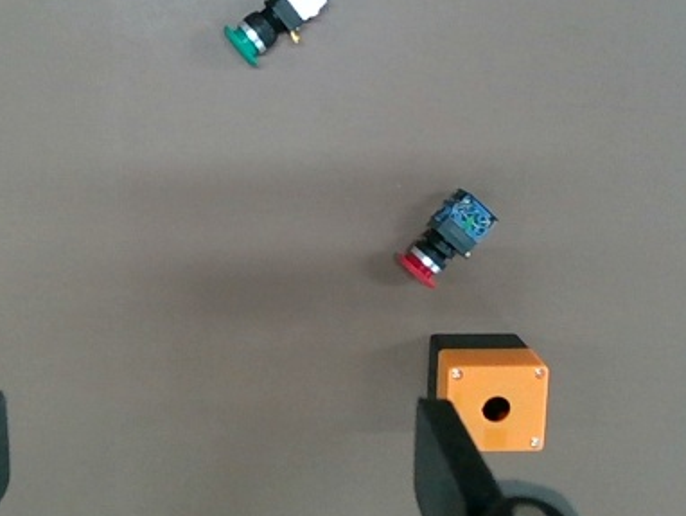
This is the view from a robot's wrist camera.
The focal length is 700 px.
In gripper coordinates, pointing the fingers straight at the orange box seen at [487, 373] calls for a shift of 7 inches to the right and 6 inches down.
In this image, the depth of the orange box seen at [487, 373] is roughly 21 inches.
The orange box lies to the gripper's right.
